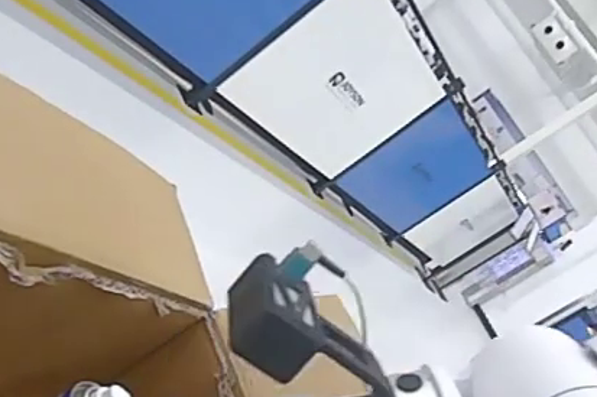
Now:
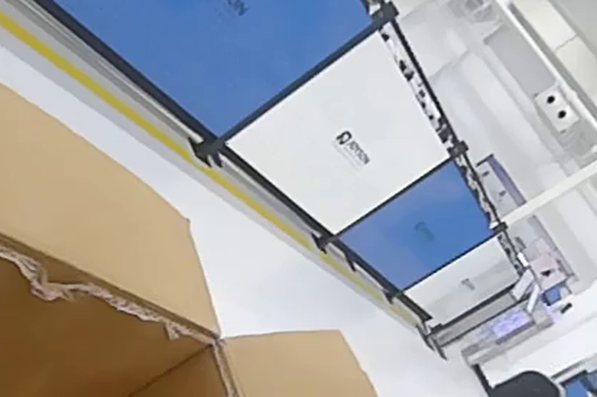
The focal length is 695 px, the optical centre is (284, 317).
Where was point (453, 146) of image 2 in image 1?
[448, 83]
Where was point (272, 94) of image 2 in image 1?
[262, 36]
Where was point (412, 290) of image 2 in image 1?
[411, 233]
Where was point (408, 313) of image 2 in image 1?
[407, 256]
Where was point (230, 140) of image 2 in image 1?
[220, 86]
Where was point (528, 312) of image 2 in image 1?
[527, 250]
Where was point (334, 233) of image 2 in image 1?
[330, 177]
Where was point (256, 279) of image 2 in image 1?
[251, 231]
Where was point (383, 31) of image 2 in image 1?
out of view
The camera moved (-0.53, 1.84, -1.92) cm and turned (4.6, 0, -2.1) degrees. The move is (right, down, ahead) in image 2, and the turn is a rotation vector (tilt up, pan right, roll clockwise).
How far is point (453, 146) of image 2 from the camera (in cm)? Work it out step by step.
Same point in image 1: (448, 83)
Lens distortion: small
Corrected for the turn = (448, 83) rotated by (-4.6, 0, 2.1) degrees = (452, 150)
Parallax in y = 150 - 146 = 4 px, too small to triangulate
Depth ≈ 428.1 cm
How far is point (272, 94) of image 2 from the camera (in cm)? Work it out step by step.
Same point in image 1: (262, 36)
Lens distortion: small
Corrected for the turn = (262, 36) rotated by (-4.6, 0, 2.1) degrees = (272, 98)
Parallax in y = 98 - 94 = 4 px, too small to triangulate
Depth ≈ 342.8 cm
